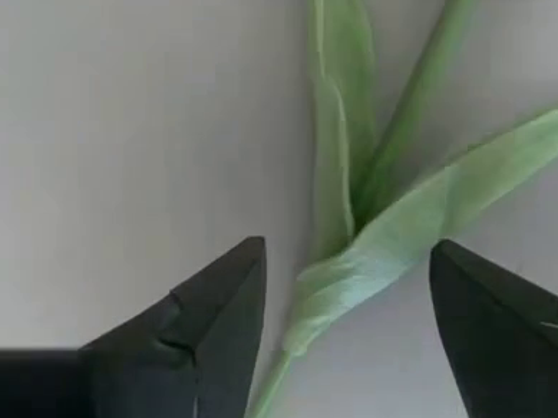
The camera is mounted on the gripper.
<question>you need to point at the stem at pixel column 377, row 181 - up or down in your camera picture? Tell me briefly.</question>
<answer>Looks like up.</answer>
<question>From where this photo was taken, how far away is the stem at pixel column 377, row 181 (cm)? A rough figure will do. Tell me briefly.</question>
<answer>The stem at pixel column 377, row 181 sits about 11 centimeters away.</answer>
